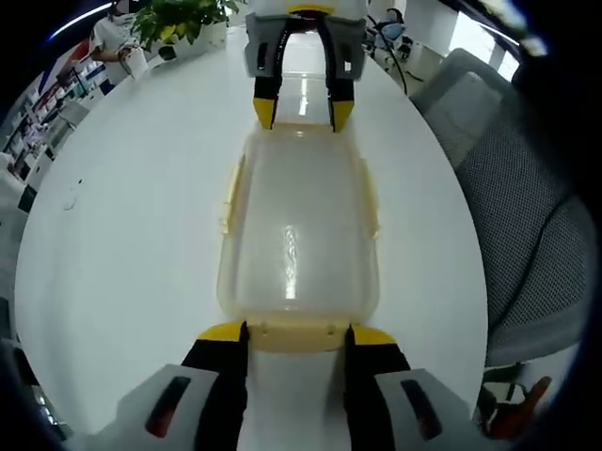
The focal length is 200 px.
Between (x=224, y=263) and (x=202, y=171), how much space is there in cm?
10.0

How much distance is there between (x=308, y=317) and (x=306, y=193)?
96mm

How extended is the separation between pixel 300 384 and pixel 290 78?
0.398m

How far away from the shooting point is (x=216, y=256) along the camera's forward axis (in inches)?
5.56

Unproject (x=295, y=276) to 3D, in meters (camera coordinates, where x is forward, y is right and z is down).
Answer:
(0.133, -0.001, 0.030)

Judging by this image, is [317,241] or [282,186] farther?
[282,186]

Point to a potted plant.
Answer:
(180, 19)

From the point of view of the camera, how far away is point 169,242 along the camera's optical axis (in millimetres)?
145

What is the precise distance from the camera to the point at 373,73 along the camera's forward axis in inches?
11.88

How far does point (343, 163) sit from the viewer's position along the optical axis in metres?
0.178

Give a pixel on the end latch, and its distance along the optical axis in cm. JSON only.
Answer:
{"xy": [293, 340], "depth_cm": 11.0}

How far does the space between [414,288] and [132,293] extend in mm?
240

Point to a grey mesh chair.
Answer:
[527,216]

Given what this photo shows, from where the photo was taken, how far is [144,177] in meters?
0.177

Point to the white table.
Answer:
(122, 235)

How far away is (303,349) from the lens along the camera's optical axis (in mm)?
110

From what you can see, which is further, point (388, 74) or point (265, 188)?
point (388, 74)

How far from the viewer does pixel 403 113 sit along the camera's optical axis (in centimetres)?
23.3

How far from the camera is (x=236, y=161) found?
0.180 meters

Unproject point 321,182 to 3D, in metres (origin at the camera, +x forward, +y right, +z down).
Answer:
(0.167, 0.020, -0.043)

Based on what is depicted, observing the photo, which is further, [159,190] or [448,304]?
[159,190]

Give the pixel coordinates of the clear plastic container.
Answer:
[296,235]
